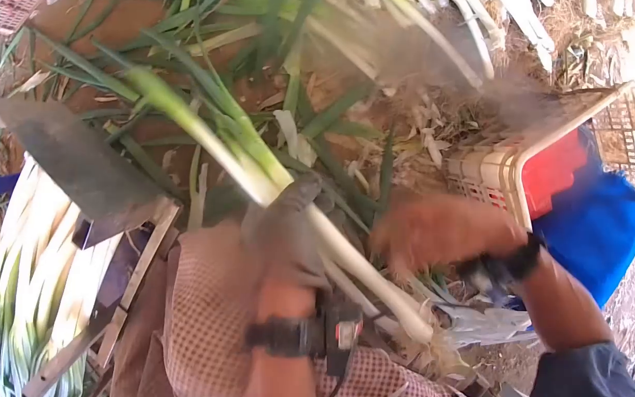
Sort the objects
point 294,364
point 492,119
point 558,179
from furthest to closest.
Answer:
point 492,119
point 558,179
point 294,364

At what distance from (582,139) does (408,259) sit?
2.243 ft

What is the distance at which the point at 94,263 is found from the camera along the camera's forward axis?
1.190 ft

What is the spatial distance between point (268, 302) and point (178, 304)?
10.7 cm

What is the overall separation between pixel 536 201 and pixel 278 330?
1.926 feet

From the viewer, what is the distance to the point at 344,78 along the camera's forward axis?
27.69 inches

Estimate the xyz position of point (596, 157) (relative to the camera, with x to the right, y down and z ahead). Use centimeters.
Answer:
(71.2, -11.4, 56.9)

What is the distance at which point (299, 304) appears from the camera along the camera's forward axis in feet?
0.884

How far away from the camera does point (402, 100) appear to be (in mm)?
608

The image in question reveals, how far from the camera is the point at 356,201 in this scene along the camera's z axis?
2.211 feet

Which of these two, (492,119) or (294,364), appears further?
(492,119)

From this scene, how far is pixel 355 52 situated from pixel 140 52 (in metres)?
0.491

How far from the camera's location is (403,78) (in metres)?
0.582

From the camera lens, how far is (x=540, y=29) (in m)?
0.391

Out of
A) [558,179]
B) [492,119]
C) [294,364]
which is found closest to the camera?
[294,364]

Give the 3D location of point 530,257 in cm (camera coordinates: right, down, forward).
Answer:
(21.8, 5.8, 26.7)

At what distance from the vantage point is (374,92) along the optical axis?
2.182ft

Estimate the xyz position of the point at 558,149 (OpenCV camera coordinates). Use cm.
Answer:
(57.4, -12.3, 58.9)

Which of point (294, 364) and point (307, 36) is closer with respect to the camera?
point (294, 364)

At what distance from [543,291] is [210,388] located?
1.149 feet

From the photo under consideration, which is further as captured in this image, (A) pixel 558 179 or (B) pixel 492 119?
(B) pixel 492 119

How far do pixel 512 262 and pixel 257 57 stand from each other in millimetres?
598

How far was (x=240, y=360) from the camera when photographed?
0.262 meters
